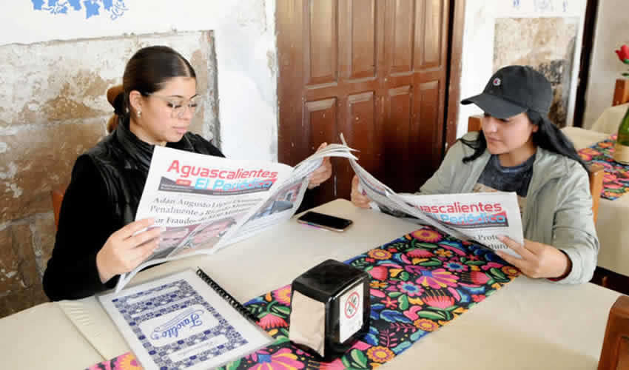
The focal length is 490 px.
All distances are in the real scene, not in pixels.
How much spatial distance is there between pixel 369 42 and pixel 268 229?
1.61 metres

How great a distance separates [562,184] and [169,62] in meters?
1.03

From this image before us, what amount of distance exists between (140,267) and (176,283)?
3.5 inches

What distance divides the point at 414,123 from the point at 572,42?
206 centimetres

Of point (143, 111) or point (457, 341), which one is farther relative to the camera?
point (143, 111)

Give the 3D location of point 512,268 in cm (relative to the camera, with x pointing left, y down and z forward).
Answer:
(-43, 18, 106)

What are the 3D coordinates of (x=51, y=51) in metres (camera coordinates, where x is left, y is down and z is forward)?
(0.79, -0.40, 1.47)

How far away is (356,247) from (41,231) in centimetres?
107

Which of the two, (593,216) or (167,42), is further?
(167,42)

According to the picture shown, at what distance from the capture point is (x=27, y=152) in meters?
1.48

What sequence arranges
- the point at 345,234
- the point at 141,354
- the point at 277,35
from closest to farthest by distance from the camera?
the point at 141,354
the point at 345,234
the point at 277,35

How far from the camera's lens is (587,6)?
4223 mm

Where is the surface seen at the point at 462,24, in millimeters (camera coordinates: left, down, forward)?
(-908, -990, 3000)

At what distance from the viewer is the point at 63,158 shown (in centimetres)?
156

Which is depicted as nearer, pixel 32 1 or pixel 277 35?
pixel 32 1

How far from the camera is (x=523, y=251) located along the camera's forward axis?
1006 millimetres

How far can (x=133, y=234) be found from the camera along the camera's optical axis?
0.91m

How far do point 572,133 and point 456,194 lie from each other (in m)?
1.74

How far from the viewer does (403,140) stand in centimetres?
289

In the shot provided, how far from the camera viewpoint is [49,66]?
4.84 ft

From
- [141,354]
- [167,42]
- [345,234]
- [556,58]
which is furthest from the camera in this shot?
[556,58]

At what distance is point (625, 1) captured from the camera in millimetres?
4082

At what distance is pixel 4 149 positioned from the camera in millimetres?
1430
